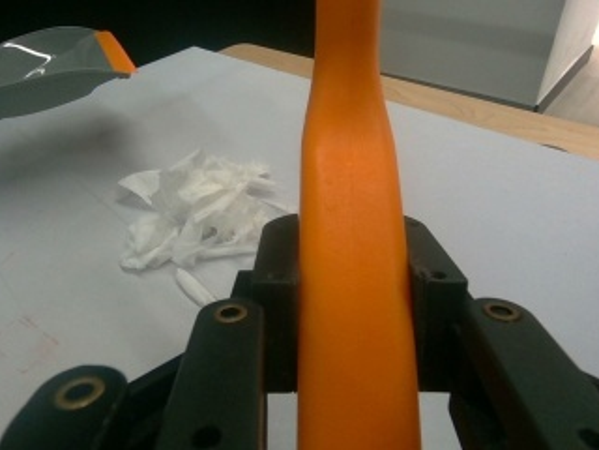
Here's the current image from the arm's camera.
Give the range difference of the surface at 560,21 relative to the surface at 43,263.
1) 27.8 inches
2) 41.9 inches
2
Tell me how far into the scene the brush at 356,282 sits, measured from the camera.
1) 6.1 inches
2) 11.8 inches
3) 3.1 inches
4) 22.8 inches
3
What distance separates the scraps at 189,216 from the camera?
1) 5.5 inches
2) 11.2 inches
2
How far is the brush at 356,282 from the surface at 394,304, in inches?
0.3 inches
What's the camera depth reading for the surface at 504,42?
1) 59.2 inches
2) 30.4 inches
1
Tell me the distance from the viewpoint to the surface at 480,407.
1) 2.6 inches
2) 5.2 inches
1
